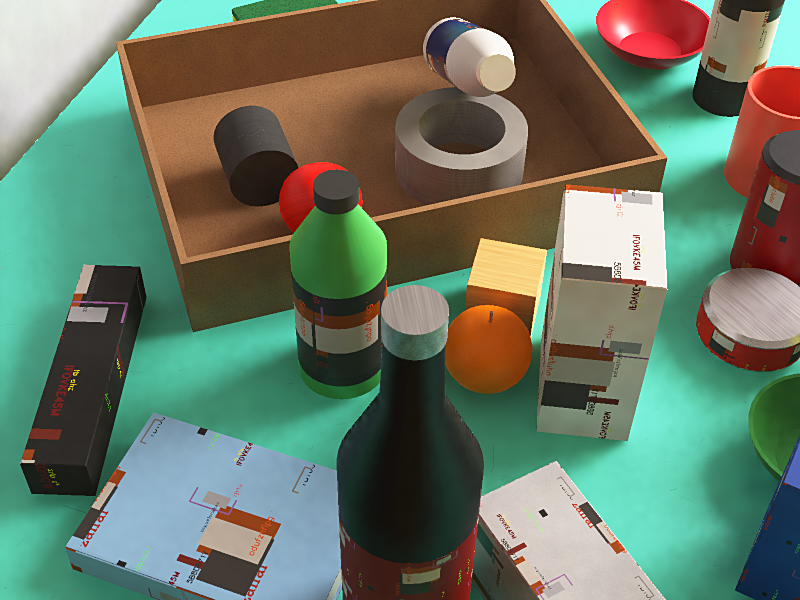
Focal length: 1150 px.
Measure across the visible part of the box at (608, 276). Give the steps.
True size ≈ 18.2 cm
Edge pixels: (585, 436), (622, 189)
Size in the image = √((622 − 585)² + (436 − 189)²) = 250 px
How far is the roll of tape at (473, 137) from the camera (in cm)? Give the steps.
True size ≈ 11.8 cm
Edge pixels: (395, 155), (527, 126)
Size in the image = √((527 − 395)² + (155 − 126)²) = 135 px
Distance from the camera = focal length × true size / size in the image = 1150 × 11.8 / 135 = 100.5 cm
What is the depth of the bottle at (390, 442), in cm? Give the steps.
True size ≈ 6.9 cm
Edge pixels: (341, 442), (478, 442)
Size in the image = 478 − 341 = 137 px
Distance from the camera = focal length × true size / size in the image = 1150 × 6.9 / 137 = 57.9 cm
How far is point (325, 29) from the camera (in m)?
1.097
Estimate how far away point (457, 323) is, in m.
0.839
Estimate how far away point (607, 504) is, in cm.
79.6
